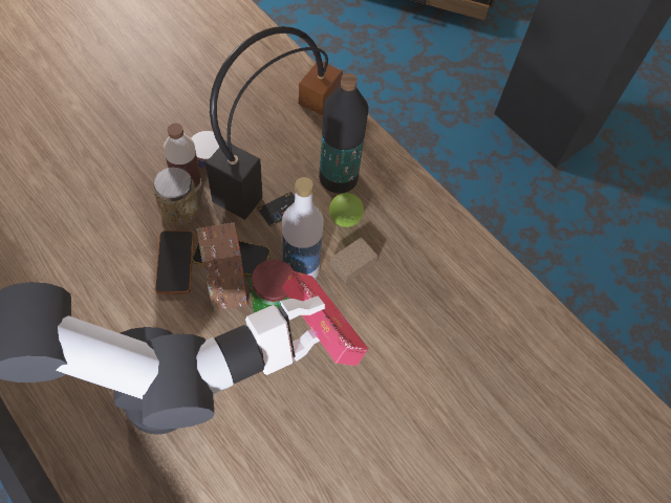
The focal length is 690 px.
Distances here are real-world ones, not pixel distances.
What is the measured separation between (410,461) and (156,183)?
28.54 inches

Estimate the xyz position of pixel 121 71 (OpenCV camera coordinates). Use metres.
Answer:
(-0.516, -0.433, 1.651)

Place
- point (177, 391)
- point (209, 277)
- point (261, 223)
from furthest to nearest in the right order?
point (261, 223) → point (209, 277) → point (177, 391)

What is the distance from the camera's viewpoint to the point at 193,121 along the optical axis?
159.1 cm

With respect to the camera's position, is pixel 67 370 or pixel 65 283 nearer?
pixel 67 370

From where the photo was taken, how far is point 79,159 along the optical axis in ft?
4.983

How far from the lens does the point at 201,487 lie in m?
1.197

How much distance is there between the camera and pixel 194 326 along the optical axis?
1.343 m

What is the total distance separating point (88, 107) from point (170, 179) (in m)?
0.375

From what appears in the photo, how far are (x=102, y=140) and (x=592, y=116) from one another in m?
1.654

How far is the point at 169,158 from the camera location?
1.386 metres

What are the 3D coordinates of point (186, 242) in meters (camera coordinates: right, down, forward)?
(-0.310, -0.018, 1.424)

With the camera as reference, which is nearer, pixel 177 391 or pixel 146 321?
pixel 177 391

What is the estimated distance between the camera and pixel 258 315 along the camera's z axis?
100.0 centimetres

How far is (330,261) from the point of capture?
1.407m

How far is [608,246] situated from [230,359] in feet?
5.997

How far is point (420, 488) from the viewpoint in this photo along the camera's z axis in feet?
3.997

